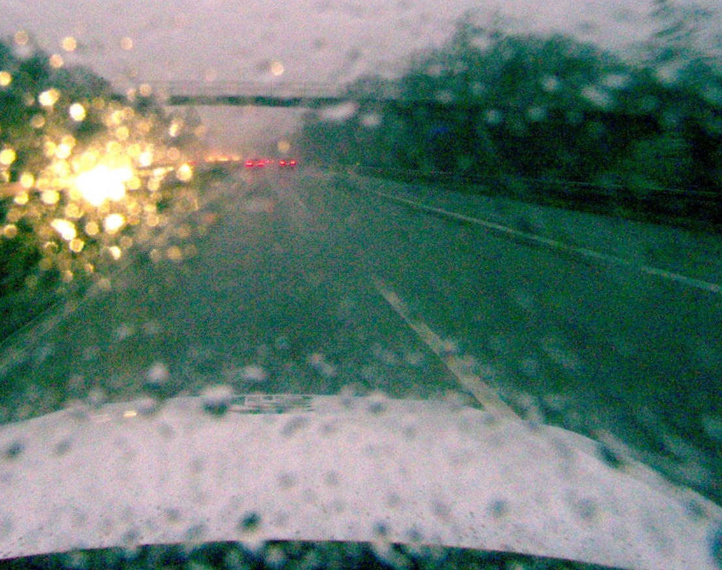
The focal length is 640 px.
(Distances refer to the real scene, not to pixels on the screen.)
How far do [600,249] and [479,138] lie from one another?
35.3 meters

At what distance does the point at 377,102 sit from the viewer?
42.3m

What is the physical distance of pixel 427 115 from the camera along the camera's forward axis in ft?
142

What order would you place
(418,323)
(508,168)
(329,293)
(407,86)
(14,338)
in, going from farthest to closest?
(508,168)
(407,86)
(329,293)
(418,323)
(14,338)

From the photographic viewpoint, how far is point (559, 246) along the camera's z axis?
471 inches

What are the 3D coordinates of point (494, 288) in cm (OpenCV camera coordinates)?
(151, 0, 800)

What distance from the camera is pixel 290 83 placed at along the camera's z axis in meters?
40.4

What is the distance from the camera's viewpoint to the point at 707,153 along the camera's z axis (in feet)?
104

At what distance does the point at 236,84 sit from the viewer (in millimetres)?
39900

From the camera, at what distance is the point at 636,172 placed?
41473 millimetres

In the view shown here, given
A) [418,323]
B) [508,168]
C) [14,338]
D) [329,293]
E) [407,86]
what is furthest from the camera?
[508,168]

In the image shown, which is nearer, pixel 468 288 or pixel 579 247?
pixel 468 288

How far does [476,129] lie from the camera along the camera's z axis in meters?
44.0

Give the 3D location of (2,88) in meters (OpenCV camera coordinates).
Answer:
(-23.59, -12.42, 37.47)

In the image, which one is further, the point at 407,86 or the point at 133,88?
the point at 407,86

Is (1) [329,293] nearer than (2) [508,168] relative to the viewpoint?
Yes

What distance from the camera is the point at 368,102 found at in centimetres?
4222

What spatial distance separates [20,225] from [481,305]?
8.14 meters

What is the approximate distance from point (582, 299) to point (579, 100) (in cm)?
4045

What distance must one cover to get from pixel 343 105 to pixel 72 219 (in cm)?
3129

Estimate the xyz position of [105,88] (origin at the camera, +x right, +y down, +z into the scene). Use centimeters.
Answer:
(-1673, -1252, 3854)

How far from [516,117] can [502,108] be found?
3.75ft

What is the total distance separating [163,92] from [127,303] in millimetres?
36449
